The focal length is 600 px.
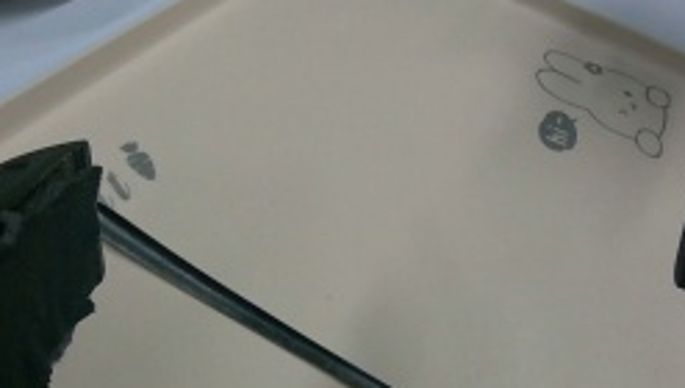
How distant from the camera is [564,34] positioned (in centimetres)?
35.3

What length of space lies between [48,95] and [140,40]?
0.050 m

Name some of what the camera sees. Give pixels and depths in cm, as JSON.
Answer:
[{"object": "line-drawn rabbit", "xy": [608, 101], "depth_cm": 31.7}, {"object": "handle", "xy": [270, 325], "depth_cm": 18.9}]

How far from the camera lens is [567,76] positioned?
323 millimetres

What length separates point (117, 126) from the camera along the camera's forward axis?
8.93 inches

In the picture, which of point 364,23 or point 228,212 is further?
point 364,23

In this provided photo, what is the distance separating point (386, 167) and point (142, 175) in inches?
3.75

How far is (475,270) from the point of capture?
22.2 cm

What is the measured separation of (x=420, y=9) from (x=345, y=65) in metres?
0.079

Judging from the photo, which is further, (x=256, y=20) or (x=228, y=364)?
(x=256, y=20)

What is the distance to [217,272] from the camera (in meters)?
0.196

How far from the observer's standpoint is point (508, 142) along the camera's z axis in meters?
0.276

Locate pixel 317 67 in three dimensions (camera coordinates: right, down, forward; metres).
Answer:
(-0.012, -0.059, 0.279)

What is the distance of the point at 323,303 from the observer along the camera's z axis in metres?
0.199

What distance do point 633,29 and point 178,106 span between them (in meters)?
0.273

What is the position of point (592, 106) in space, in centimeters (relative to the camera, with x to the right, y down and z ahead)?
(12.9, -4.5, 31.0)

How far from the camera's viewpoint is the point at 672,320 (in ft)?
0.750

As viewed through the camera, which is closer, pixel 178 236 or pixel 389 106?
pixel 178 236
